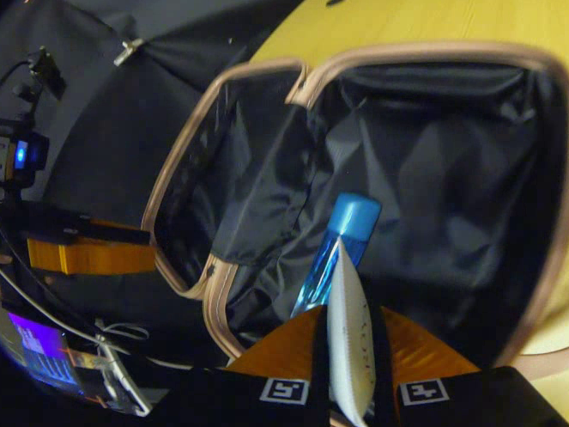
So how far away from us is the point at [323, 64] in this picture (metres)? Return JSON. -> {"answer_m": 0.255}
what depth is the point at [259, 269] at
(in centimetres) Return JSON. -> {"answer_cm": 25.1}
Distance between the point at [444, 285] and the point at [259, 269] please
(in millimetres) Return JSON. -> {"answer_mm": 159}
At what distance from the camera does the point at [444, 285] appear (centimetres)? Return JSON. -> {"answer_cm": 17.1}
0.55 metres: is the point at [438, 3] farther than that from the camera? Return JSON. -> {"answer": false}
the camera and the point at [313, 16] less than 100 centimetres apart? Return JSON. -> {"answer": true}
